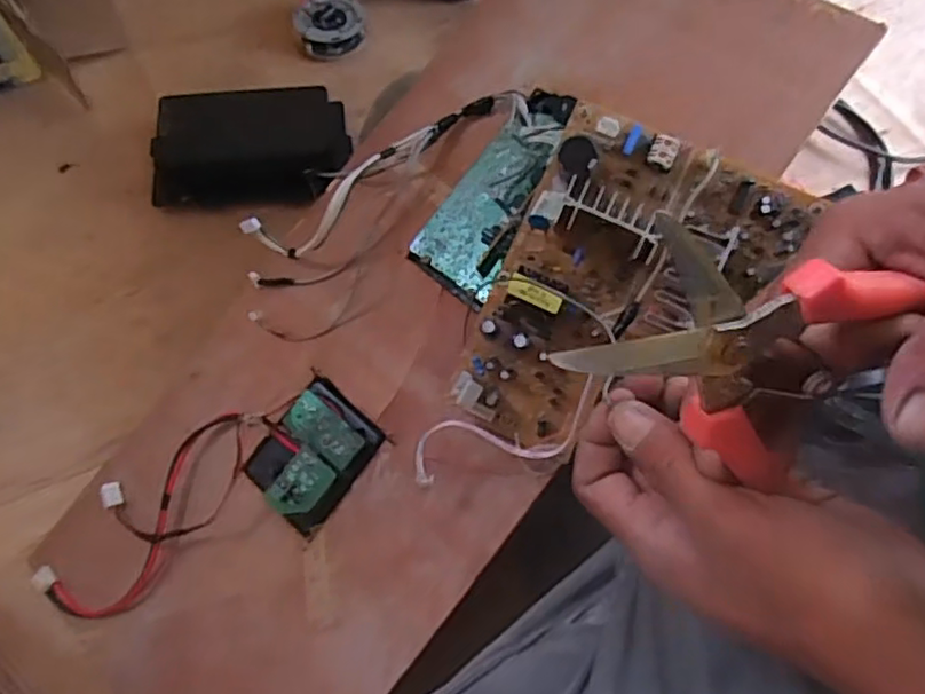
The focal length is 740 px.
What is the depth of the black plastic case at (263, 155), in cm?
65.0
